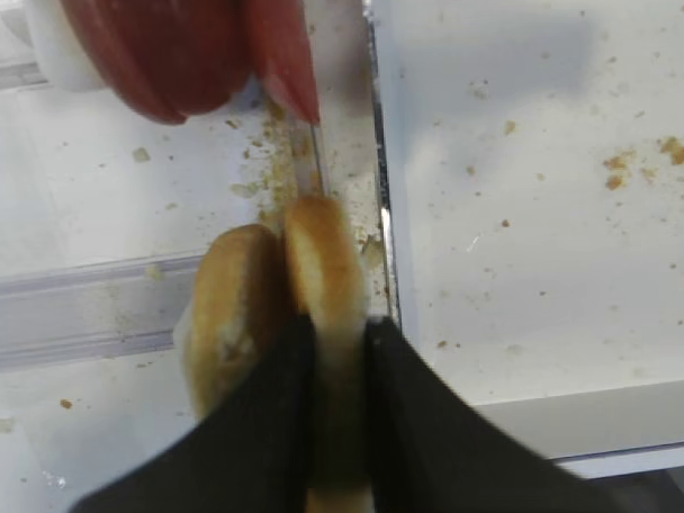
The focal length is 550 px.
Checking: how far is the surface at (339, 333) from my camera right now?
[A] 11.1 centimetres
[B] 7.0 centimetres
A
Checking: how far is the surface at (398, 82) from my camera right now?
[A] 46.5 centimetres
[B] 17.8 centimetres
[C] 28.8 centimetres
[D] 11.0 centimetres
B
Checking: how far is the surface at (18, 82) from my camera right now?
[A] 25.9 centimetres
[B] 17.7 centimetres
B
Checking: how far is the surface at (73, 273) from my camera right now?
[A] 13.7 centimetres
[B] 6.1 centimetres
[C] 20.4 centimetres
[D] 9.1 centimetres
C
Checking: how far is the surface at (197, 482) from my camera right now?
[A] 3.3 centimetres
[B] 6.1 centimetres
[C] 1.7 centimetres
B
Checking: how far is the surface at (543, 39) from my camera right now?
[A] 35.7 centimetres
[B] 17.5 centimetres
B
